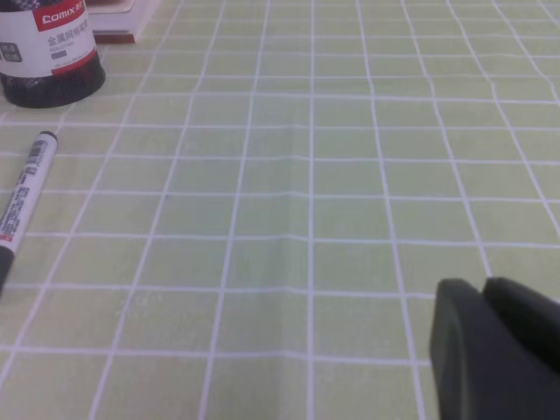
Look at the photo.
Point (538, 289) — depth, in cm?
27.5 cm
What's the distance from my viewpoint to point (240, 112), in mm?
406 mm
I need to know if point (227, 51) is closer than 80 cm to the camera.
Yes
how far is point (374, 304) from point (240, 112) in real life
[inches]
7.9 in
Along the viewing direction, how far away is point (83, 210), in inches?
12.9 in
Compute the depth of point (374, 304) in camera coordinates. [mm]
269 mm
